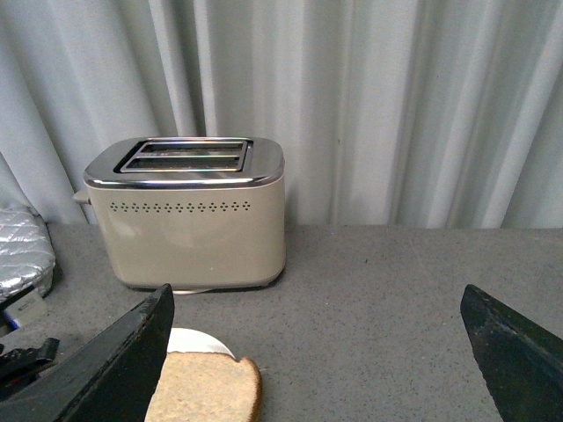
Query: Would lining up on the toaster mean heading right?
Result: nope
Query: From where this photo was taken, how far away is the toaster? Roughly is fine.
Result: 42 centimetres from the camera.
